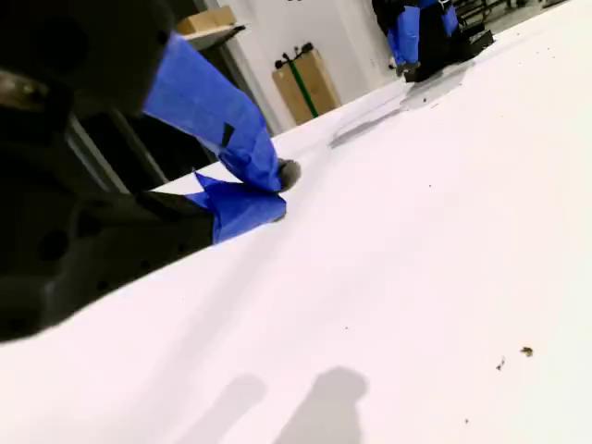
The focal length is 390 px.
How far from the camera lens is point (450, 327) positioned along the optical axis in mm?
124

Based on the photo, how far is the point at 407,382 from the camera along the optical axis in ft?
0.370

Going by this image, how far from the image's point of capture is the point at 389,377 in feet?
0.385

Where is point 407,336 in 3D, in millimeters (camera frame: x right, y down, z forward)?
(29, 43, 129)

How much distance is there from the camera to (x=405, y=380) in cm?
11.4

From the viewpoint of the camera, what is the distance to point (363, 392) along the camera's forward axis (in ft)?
0.382

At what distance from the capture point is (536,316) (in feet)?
0.371

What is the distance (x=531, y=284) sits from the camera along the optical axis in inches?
4.89

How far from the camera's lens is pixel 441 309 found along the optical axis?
13.2 centimetres

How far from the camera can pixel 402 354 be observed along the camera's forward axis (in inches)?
4.83

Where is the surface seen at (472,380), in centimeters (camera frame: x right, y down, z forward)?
(4.0, 4.7, 10.5)
